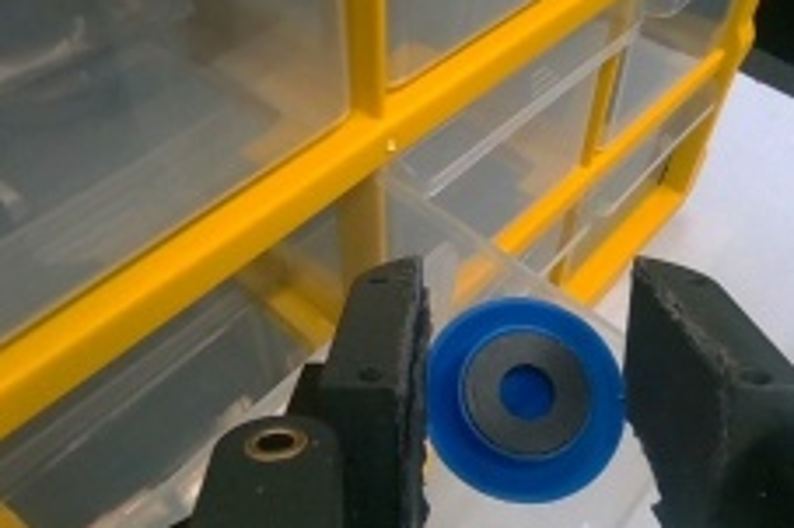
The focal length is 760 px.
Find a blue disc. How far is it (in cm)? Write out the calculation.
Position in the image: (526, 449)
Endpoints: (524, 298), (524, 501)
Apparent size = 501 − 298 = 203 px
Real size ≈ 2.4 cm
Depth = focal length × real size / apparent size = 760 × 2.4 / 203 = 9.0 cm
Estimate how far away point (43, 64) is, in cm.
11.1
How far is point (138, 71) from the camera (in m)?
0.12
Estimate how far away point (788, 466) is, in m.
0.07
